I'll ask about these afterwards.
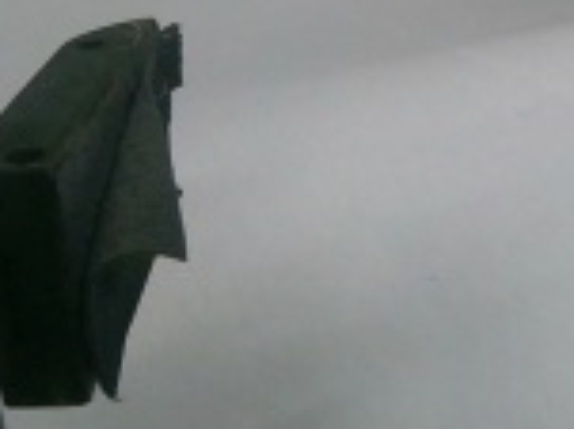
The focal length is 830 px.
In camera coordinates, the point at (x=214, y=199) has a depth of 15.9 centimeters.
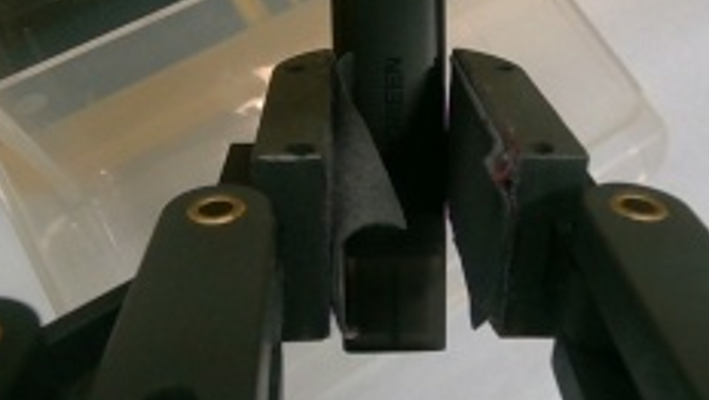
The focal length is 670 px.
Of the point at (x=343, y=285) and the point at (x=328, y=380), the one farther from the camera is the point at (x=328, y=380).
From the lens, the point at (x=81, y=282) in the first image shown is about 8.3 centimeters away.
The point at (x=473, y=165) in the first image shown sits 17.0 centimeters from the camera.
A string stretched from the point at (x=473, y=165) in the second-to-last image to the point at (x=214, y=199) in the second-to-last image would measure 5.4 centimeters.
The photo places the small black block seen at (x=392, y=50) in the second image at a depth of 9.5 centimeters.
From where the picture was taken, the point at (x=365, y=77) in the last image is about 9.6 centimeters away.
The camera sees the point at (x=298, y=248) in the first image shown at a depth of 15.5 centimeters.
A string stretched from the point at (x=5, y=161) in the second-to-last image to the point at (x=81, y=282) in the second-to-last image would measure 1.4 centimeters.
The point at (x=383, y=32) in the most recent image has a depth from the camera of 9.5 centimeters.
